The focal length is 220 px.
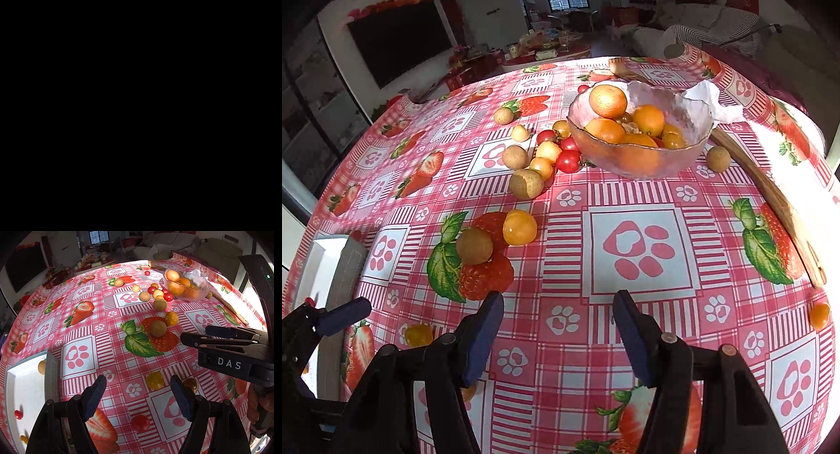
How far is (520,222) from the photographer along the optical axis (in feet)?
0.468

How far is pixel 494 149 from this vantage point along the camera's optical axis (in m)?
0.239

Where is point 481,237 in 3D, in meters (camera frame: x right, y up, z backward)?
(-0.054, -0.007, -0.143)

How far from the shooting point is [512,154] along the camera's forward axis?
19.1cm

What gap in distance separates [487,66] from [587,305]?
12.503 ft

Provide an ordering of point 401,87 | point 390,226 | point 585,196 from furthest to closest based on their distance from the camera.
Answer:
point 401,87 → point 390,226 → point 585,196

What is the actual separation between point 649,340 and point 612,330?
47 mm

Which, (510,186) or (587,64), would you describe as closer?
(510,186)

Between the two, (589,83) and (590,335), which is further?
(589,83)

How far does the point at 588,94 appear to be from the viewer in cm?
18.4

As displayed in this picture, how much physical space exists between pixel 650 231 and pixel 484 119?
296mm

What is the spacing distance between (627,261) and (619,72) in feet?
1.187

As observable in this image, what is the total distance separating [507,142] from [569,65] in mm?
327

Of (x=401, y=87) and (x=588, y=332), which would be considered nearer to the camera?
(x=588, y=332)

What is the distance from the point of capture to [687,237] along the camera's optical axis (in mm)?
137

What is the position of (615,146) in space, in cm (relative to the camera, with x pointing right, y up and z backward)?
(3.5, 5.1, -13.1)

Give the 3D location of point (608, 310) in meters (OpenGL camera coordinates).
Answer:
(0.028, -0.049, -0.121)

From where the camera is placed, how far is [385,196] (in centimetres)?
24.8

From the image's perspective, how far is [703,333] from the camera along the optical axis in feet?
0.326

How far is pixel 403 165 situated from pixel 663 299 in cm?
39.1

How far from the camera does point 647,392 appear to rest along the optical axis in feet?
0.289

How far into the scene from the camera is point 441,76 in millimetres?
2270

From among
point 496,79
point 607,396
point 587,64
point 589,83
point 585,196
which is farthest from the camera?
point 496,79
